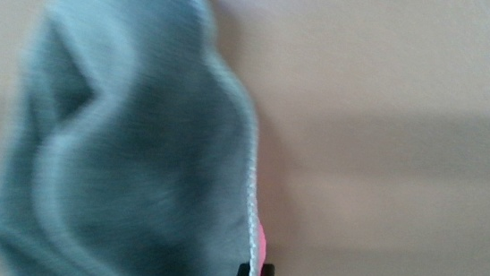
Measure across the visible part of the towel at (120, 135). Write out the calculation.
Physical span ≈ 12.8 cm
Endpoints: (8, 135), (256, 135)
Span in the image = 256 - 8 = 248 px
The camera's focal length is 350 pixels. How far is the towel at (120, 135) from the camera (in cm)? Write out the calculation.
Distance from the camera = focal length · physical span / span in the image = 350 · 12.8 / 248 = 18.1 cm
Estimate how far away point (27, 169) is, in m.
0.177
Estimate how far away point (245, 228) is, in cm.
17.5
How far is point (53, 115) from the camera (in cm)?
16.9
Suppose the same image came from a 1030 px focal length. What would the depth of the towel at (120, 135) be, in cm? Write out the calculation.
Distance from the camera = focal length · physical span / span in the image = 1030 · 12.8 / 248 = 53.2 cm
